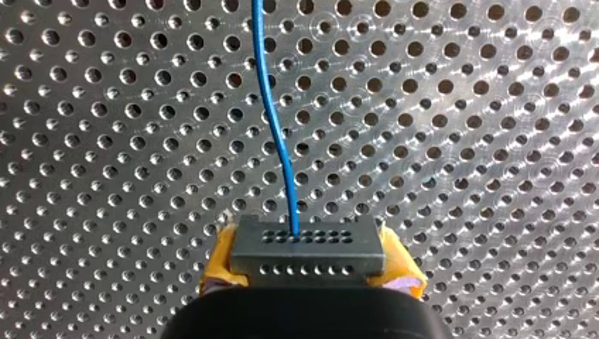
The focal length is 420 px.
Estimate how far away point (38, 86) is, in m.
0.25
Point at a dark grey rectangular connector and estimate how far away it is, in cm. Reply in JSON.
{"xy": [334, 256], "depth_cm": 11.3}
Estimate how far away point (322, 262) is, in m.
0.11
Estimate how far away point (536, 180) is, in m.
0.27
